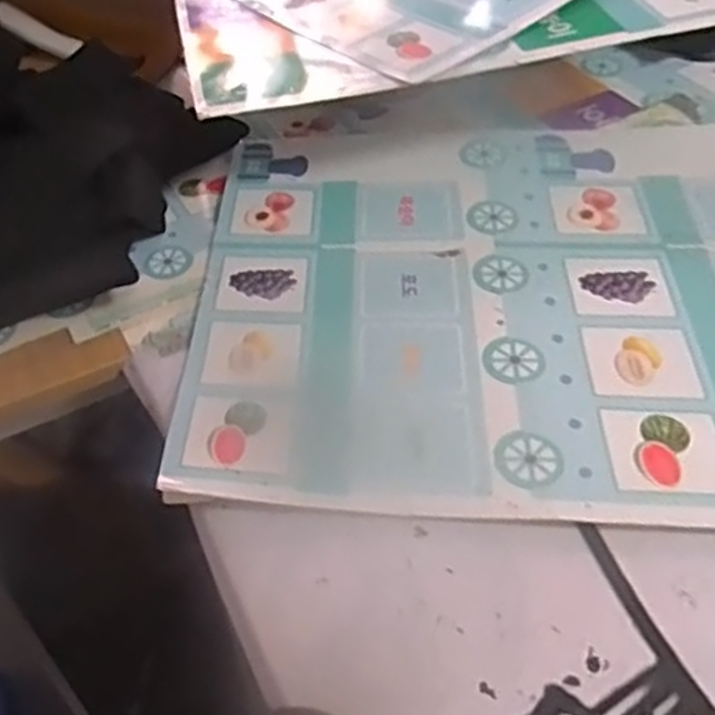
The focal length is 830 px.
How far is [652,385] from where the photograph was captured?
1.886 ft

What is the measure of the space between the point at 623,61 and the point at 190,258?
0.497 metres

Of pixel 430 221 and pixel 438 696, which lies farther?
pixel 430 221

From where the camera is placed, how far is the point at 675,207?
0.691m

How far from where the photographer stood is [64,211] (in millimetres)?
610

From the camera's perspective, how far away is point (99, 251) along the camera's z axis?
0.618 meters

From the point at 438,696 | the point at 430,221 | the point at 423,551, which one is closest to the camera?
the point at 438,696

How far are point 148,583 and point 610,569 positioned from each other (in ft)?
2.743

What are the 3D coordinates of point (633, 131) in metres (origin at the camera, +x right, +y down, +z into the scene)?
(0.243, -0.203, 0.761)

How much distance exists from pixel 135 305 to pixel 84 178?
0.112 meters

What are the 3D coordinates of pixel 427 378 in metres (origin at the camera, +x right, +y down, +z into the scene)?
(0.045, 0.013, 0.573)

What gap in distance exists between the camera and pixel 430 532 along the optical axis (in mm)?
504

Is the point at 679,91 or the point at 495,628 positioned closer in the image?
the point at 495,628

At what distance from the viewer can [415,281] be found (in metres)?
0.638

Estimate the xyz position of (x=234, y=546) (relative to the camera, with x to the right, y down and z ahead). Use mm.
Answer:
(-74, 111, 496)

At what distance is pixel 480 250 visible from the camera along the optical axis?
25.90 inches

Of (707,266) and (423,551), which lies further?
(707,266)

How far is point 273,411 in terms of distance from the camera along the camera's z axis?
1.823 feet

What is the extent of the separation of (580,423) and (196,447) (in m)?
0.244

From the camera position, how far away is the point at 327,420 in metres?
0.551

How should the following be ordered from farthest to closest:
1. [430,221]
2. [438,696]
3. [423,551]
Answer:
[430,221] → [423,551] → [438,696]

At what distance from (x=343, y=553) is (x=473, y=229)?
297 mm
